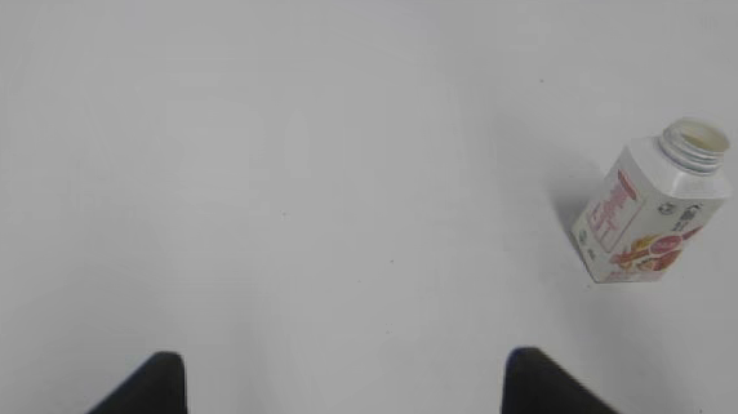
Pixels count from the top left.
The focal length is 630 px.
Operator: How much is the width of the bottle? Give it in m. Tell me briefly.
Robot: Width-wise, the bottle comes in at 0.068 m.
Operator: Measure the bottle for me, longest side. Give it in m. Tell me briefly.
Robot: The true length of the bottle, not its pixel size, is 0.129 m.
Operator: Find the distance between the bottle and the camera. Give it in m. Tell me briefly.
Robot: The range from the camera to the bottle is 0.408 m.
